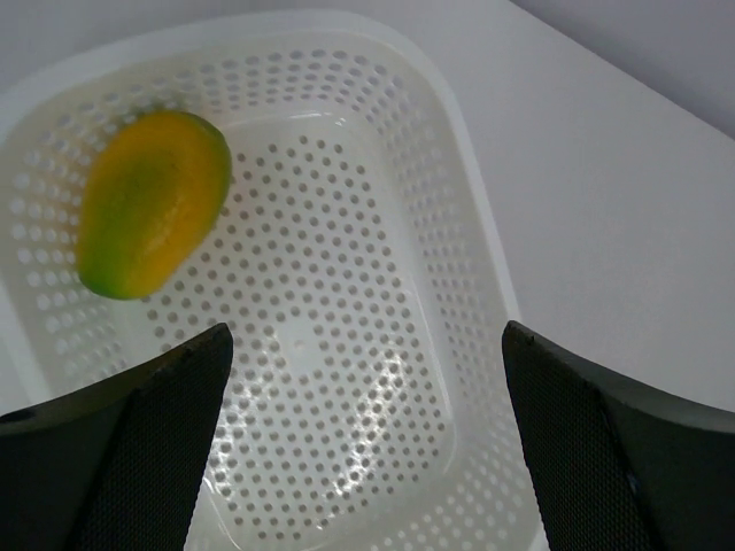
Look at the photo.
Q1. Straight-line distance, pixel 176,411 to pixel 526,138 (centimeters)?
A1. About 33.1 cm

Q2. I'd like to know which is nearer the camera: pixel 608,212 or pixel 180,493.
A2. Pixel 180,493

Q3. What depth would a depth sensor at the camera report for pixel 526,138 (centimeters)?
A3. About 35.2 cm

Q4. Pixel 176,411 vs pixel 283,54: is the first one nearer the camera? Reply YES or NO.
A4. YES

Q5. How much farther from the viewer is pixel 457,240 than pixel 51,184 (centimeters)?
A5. About 5.2 cm

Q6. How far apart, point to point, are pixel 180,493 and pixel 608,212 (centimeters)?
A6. About 38.3 cm

